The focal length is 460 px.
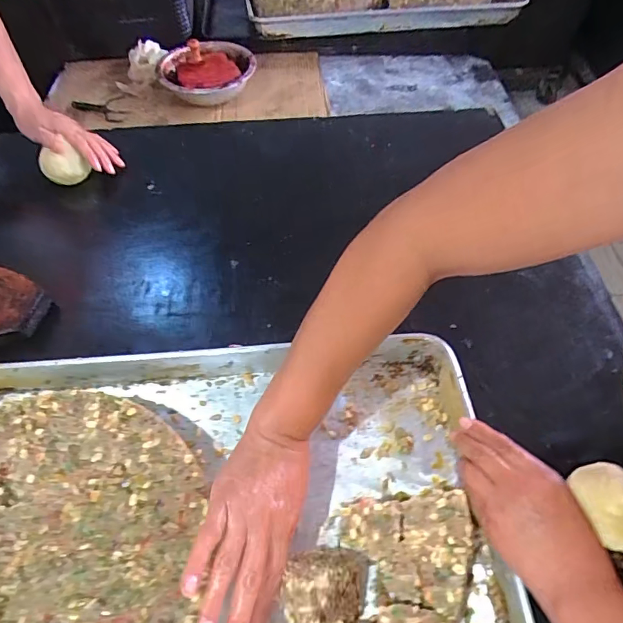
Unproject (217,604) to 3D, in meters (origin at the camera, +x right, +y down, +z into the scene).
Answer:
(-0.069, 0.217, 0.342)

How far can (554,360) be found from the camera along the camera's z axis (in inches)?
22.51

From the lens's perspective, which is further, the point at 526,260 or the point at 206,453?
the point at 206,453

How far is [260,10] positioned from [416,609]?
1151 mm

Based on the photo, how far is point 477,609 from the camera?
0.40 m

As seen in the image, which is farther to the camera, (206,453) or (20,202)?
(20,202)

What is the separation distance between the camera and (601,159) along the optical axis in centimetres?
23.2

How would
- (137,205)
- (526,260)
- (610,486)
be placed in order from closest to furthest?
(526,260)
(610,486)
(137,205)

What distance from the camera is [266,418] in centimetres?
40.2

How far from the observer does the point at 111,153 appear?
745mm

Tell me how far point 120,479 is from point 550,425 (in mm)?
453

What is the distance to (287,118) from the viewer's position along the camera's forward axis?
861 millimetres

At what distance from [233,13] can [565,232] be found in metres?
1.18

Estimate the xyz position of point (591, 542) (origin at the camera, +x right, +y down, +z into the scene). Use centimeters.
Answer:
(21.4, 17.7, 35.5)

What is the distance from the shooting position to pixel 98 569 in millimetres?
377

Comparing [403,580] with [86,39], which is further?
[86,39]

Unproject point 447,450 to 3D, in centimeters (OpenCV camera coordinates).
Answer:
(14.1, 14.5, 48.1)

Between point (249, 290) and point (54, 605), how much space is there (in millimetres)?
388

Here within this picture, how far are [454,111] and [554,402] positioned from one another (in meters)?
0.61

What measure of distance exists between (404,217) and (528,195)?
81 mm

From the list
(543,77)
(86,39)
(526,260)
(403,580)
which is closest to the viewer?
(526,260)

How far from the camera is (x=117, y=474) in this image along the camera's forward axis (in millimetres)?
426

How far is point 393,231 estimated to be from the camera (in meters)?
0.32
